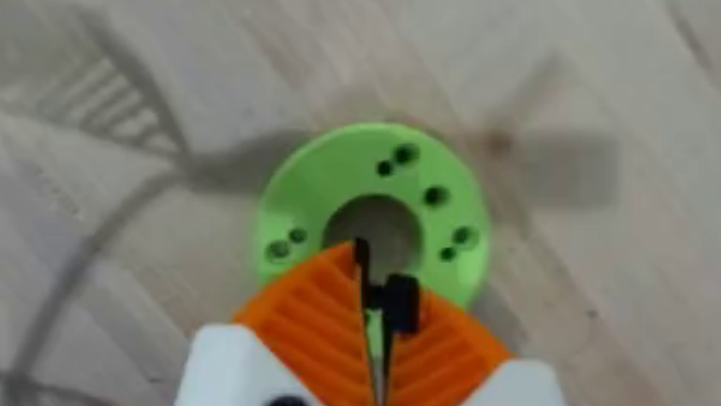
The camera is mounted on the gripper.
How far is the point at (632, 397) from me, looking through this camera?
=> 28.1 cm
depth of the point at (101, 56)
=> 25.4 cm
Where along the depth axis is the point at (13, 120), counting from the camera?
=> 25.4 cm
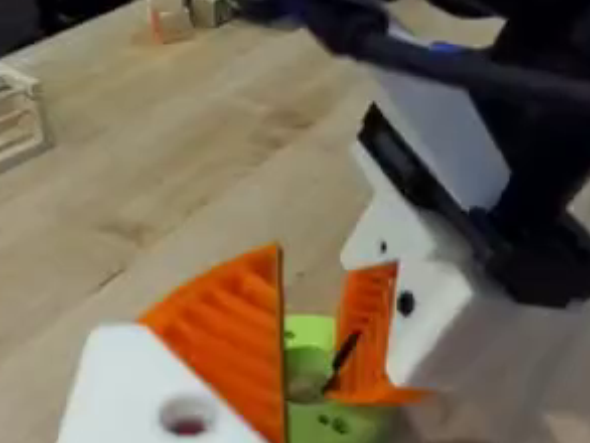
How far is the point at (500, 274) from me, looking through this camera?
=> 24.4 cm
depth of the point at (5, 117)
=> 54.6 cm
Where along the depth axis is the point at (154, 45), counting from the camera?
=> 72.0 cm
